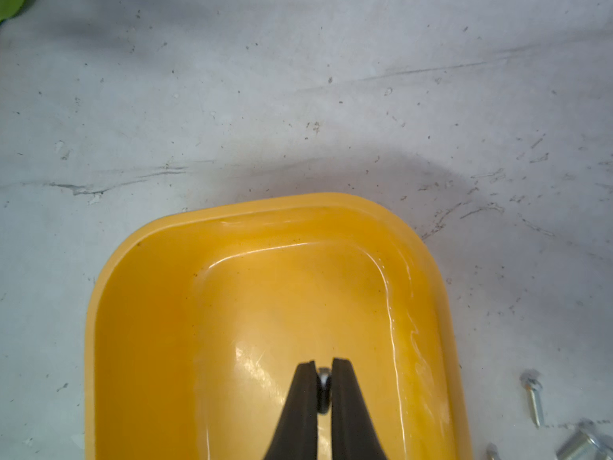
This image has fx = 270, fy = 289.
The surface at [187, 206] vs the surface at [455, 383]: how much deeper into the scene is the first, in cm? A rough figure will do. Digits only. 10
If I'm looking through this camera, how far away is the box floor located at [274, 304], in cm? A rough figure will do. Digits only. 18
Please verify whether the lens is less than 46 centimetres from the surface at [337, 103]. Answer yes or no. yes
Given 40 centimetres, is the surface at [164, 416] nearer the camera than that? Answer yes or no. yes
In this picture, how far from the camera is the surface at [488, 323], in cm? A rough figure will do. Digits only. 16
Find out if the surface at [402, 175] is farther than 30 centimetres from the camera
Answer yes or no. no
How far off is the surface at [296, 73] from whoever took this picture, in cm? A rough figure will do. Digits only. 19
